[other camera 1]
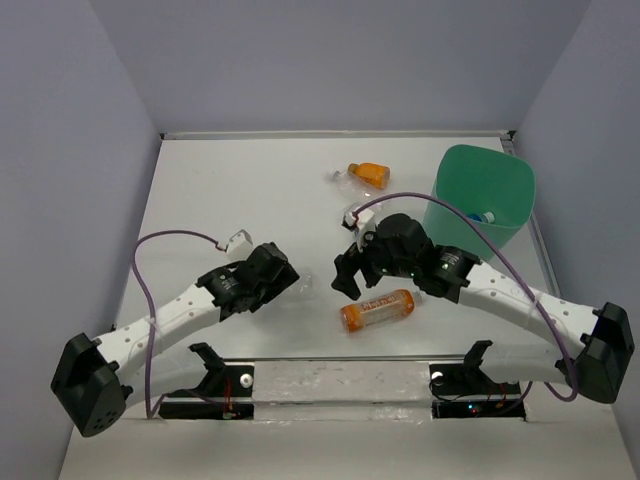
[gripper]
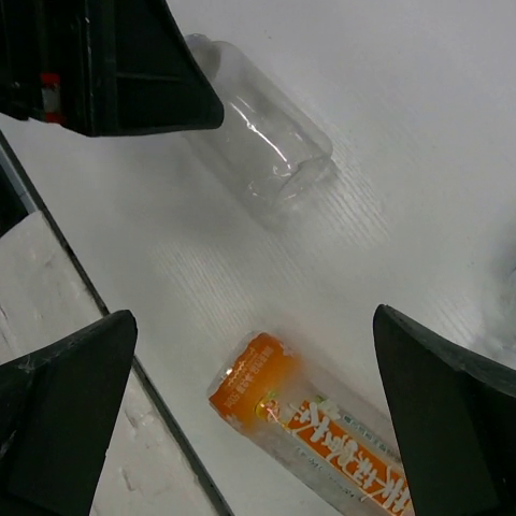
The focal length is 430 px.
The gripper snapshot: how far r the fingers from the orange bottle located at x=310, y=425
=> 5.4 inches.
